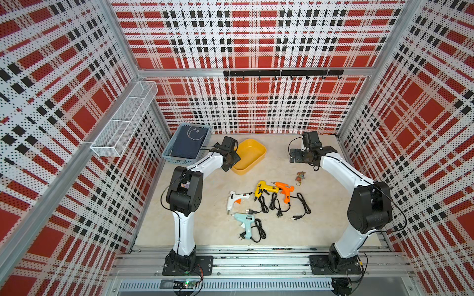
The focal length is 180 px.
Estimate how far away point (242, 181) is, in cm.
100.5
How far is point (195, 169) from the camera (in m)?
0.58
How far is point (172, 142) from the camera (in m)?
1.12
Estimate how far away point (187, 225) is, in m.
0.58
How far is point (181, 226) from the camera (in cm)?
58.5
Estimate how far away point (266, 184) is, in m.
0.99
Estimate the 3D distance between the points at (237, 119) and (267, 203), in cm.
58.5
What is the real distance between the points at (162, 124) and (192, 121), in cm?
18.6
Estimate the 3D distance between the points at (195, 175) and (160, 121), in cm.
75.0
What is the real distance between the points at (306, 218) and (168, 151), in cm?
84.7
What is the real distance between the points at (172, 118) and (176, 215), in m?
0.79
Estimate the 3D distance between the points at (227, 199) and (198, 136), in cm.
44.1
